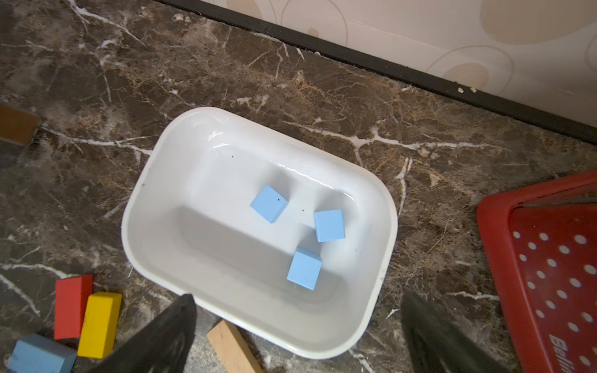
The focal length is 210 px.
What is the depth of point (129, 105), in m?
0.286
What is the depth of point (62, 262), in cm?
25.8
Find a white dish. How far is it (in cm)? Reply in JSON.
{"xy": [161, 200], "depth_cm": 23.2}
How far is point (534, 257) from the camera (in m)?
0.192
